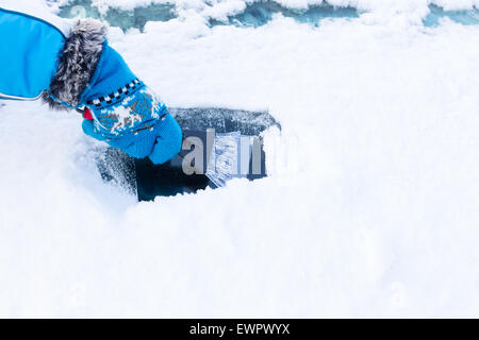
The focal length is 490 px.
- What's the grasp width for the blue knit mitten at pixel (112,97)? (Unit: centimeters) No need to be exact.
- Around 10 centimeters across.
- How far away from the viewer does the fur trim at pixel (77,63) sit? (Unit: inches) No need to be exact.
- 26 inches or so.
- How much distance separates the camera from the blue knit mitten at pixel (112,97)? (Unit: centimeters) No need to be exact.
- Depth: 70 centimeters.
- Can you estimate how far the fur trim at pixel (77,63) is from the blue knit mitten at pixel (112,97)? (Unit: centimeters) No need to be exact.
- Around 7 centimeters, point to point.
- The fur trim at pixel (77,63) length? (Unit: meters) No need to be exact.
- I make the fur trim at pixel (77,63) about 0.13 meters.
